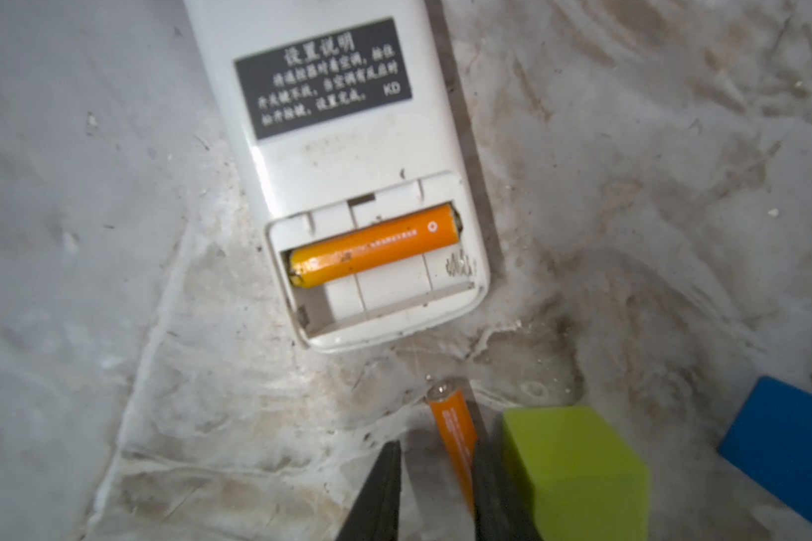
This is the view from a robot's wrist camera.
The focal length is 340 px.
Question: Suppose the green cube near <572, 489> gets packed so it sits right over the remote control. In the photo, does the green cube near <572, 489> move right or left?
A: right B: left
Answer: B

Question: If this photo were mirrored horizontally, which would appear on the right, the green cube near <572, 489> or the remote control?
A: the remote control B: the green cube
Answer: A

